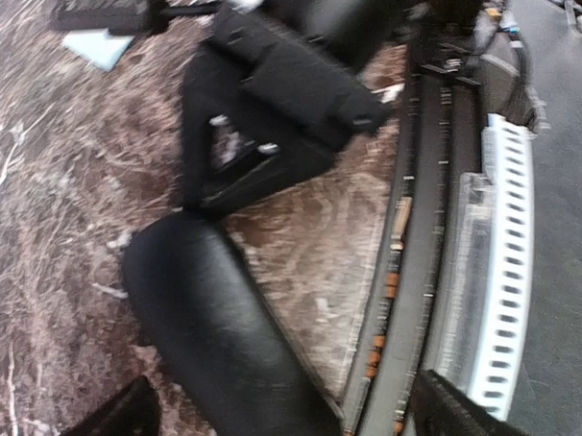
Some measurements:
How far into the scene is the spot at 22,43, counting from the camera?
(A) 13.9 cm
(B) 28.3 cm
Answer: (B)
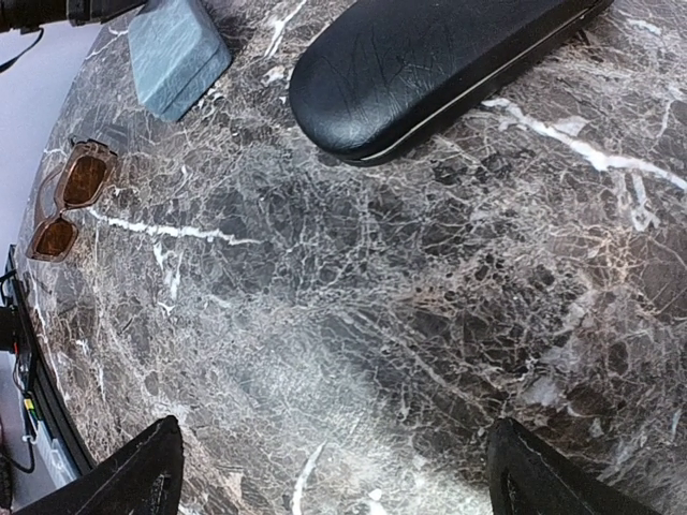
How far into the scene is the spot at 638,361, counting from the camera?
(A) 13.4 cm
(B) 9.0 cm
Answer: (B)
